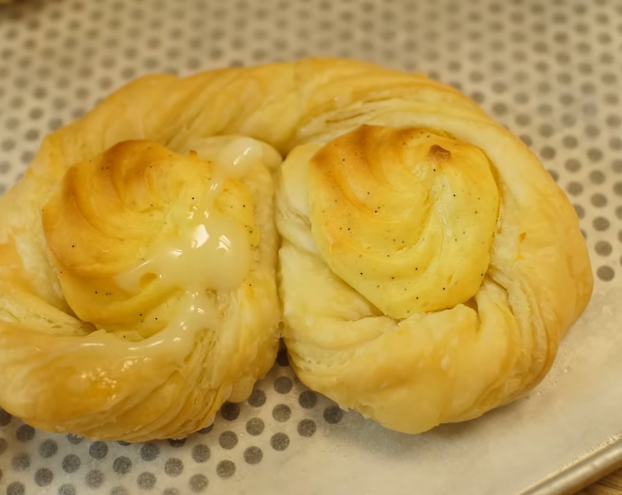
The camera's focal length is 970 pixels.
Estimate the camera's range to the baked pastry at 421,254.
Depth: 21.9 cm.
